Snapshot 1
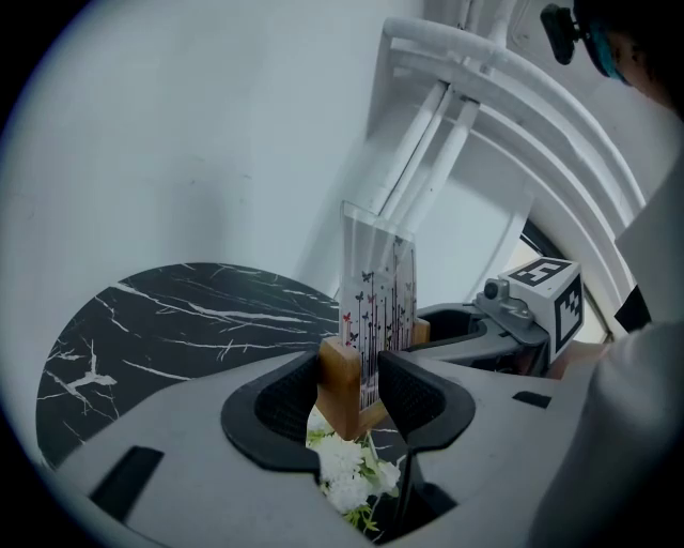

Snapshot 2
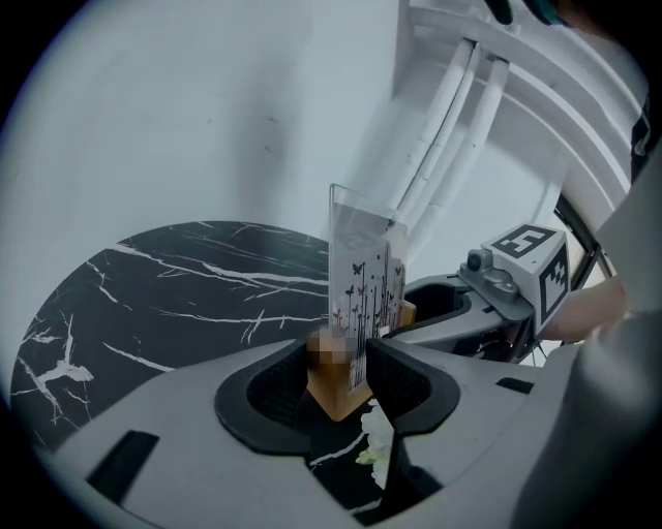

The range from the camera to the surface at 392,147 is 68 cm.
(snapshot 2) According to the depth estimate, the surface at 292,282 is 28 cm from the camera.
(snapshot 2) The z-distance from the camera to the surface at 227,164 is 29 cm.
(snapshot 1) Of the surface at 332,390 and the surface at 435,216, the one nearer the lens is the surface at 332,390.
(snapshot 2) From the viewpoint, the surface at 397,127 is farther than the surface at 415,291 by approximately 48 cm.
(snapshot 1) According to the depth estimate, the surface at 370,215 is 11 cm from the camera.
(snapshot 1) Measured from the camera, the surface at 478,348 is 9 cm away.
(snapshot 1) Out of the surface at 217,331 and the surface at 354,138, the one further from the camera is the surface at 354,138.
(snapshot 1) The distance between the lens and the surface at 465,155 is 69 cm.
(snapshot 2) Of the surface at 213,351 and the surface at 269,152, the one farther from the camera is the surface at 269,152.
